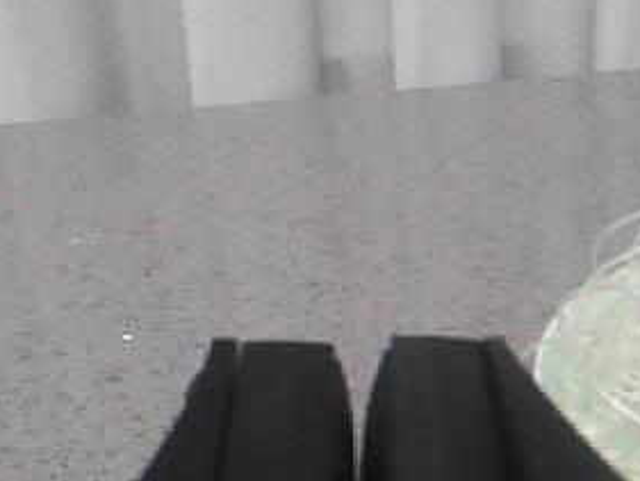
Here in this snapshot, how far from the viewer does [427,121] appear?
0.655 m

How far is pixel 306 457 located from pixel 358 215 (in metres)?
0.457

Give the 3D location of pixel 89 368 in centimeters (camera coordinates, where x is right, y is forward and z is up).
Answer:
(-9.0, 44.9, -5.0)

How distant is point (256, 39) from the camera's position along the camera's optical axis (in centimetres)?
70.9

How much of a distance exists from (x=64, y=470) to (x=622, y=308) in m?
0.204

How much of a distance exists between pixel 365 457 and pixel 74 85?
65.4 centimetres

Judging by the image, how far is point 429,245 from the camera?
20.20 inches

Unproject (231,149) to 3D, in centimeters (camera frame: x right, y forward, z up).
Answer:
(-5.1, 64.4, 5.3)

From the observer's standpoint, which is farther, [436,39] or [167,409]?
[436,39]

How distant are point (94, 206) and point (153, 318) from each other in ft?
0.428

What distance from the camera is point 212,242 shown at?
53.7 centimetres

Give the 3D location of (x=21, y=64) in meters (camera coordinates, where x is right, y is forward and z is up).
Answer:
(-0.189, 0.711, 0.111)

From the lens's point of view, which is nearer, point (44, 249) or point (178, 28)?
point (44, 249)

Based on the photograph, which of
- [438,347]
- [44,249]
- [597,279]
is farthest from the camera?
[44,249]

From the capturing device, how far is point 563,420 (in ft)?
0.320

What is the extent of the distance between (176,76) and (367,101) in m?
0.135

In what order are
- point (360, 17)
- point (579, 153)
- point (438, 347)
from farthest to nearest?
point (360, 17), point (579, 153), point (438, 347)

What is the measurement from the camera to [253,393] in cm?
10.5

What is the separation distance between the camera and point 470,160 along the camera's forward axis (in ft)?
1.959

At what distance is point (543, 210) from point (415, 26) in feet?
0.684

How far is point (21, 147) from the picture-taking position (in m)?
0.680

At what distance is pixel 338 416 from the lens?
0.103 metres

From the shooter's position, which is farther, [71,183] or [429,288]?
[71,183]
